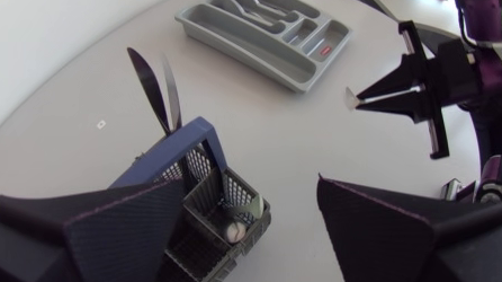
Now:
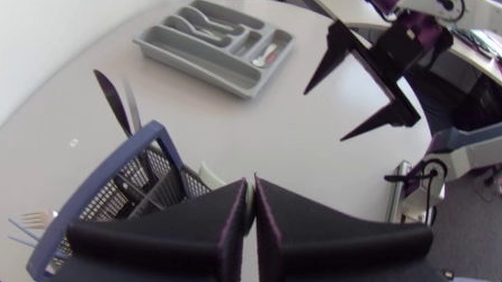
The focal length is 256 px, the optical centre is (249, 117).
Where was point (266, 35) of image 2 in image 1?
[321, 25]
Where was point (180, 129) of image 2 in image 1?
[223, 120]
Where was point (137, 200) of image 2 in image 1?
[170, 201]
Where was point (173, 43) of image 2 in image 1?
[221, 24]
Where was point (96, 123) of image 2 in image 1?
[129, 105]
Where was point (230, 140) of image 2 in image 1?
[278, 137]
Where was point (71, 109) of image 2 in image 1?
[103, 88]
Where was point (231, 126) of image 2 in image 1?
[280, 122]
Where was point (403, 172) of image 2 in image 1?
[453, 190]
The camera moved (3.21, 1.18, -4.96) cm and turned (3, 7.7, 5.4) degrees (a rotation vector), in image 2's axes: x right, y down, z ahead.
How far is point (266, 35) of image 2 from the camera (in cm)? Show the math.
In image 1: (321, 25)
Lens distortion: too large to triangulate
Depth ≈ 66.1 cm
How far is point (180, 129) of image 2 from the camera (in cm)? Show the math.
In image 1: (223, 120)
Lens distortion: small
With the camera's turn undone = (223, 120) rotated by (-3, -7.7, -5.4) degrees = (189, 138)
Disparity in x = 189 - 180 = 9 px, too small to triangulate
Depth ≈ 49.5 cm
